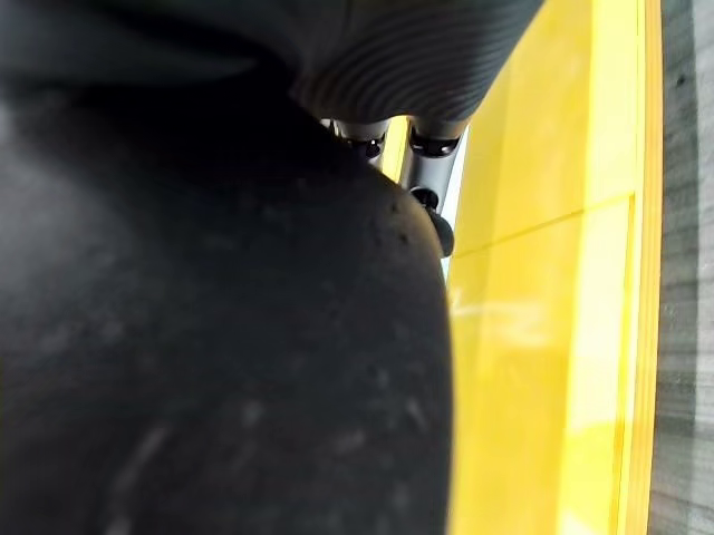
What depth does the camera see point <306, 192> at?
~5.5 cm

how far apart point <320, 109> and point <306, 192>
~3.1 cm

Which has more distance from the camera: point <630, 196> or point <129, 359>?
point <630, 196>

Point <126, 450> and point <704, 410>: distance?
~65.6 cm

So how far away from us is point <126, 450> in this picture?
~3.8 cm

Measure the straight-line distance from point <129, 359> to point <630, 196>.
~54.8 cm

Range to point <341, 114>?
~7.7 cm

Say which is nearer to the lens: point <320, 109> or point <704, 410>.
point <320, 109>

